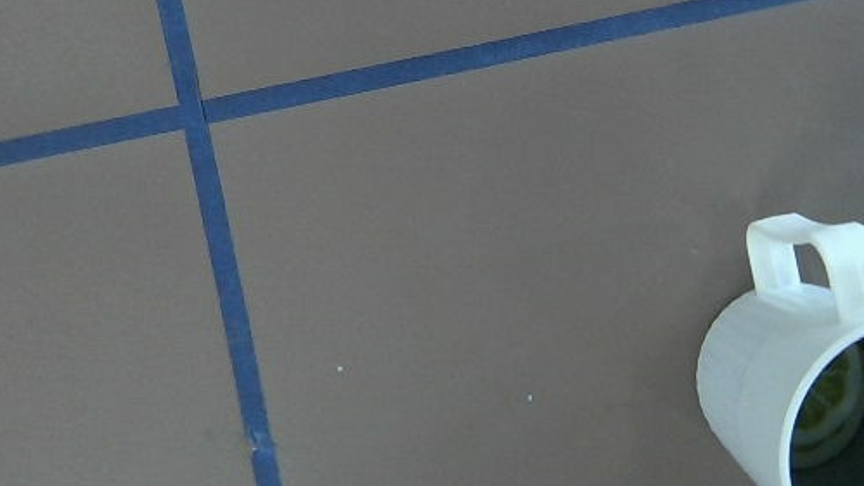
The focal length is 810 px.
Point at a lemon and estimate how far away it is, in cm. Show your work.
Position in the image: (831, 400)
Endpoints: (806, 469), (861, 348)
Size in pixels = √((861 − 806)² + (469 − 348)²) = 133 px
Actual size ≈ 5.4 cm
Distance from the camera = focal length × actual size / size in pixels = 810 × 5.4 / 133 = 32.9 cm
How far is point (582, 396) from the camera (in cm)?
33.7
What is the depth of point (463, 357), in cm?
33.4
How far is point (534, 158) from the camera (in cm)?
33.5
